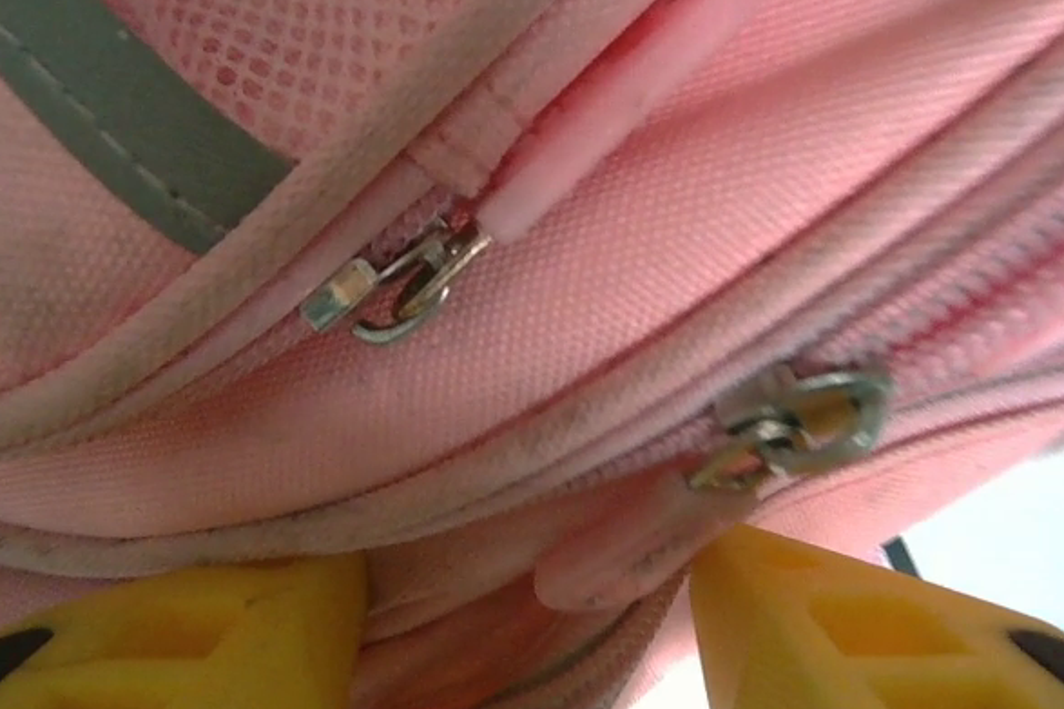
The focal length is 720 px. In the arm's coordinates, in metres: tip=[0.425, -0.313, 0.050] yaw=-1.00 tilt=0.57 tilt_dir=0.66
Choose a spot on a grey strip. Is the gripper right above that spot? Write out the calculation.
Grey strip: at (102, 80)
Going straight down, the gripper lands at: (523, 555)
Offset right in the image ≈ -0.038 m
Offset up in the image ≈ 0.052 m
Image right, in the arm's axes = (cos(yaw), sin(yaw)) = (cos(-1.00), sin(-1.00)) = (0.540, -0.841)
Image up, in the arm's axes = (-sin(yaw), cos(yaw)) = (0.841, 0.540)
Move = offset right * image right + offset up * image up = -0.038 * (0.540, -0.841) + 0.052 * (0.841, 0.540) = (0.023, 0.060) m
Goal = tip + move = (0.425, -0.313) + (0.023, 0.060) = (0.448, -0.253) m
Length of the move = sqrt(0.023^2 + 0.060^2) = 0.064 m
Lined up (within 0.02 m)? 0.064 >= 0.02, so no
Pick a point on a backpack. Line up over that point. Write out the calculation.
Backpack: at (698, 202)
Going straight down, the gripper lands at: (523, 555)
Offset right in the image ≈ 0.018 m
Offset up in the image ≈ 0.039 m
Image right, in the arm's axes = (cos(yaw), sin(yaw)) = (cos(-1.00), sin(-1.00)) = (0.540, -0.841)
Image up, in the arm's axes = (-sin(yaw), cos(yaw)) = (0.841, 0.540)
Move = offset right * image right + offset up * image up = 0.018 * (0.540, -0.841) + 0.039 * (0.841, 0.540) = (0.043, 0.006) m
Goal = tip + move = (0.425, -0.313) + (0.043, 0.006) = (0.468, -0.307) m
Length of the move = sqrt(0.043^2 + 0.006^2) = 0.043 m
Lined up before moving (within 0.02 m)? 0.043 >= 0.02, so no
